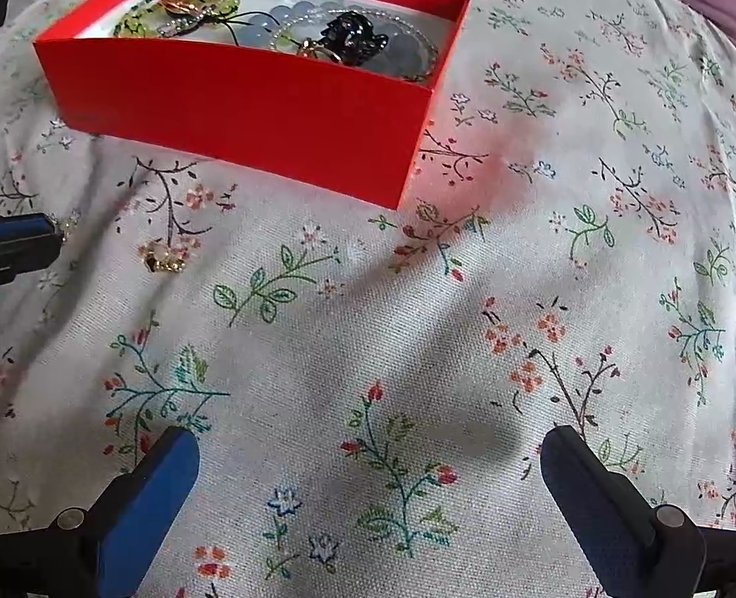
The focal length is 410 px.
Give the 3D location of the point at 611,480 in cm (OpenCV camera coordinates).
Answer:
(5.4, 4.0, 7.4)

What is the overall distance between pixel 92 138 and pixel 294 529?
7.56 inches

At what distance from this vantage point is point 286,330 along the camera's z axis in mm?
130

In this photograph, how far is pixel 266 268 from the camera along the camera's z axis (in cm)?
13.9

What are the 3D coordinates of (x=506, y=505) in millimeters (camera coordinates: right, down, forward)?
(42, 62, 108)

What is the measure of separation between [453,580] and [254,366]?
0.089 m

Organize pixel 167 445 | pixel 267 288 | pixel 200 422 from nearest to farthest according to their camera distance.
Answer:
1. pixel 167 445
2. pixel 200 422
3. pixel 267 288

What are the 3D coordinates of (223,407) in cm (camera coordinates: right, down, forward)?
(-4.5, 3.3, 11.9)

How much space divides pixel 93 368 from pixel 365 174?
117mm

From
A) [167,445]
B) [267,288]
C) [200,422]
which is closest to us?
[167,445]

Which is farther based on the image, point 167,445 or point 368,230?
point 368,230

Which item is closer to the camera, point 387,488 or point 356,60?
point 387,488

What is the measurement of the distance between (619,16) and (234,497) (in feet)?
1.371

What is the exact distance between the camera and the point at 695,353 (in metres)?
0.134

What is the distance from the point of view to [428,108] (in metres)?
0.111

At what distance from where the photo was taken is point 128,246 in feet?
0.441

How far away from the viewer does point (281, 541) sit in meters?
0.101

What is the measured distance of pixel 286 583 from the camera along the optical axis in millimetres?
95

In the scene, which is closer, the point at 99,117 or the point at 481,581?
the point at 481,581

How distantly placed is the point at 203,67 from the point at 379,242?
3.50 inches

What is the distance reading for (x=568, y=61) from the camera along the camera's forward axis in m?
0.212

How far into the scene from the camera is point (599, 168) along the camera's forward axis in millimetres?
174

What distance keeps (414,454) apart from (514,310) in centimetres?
5.9
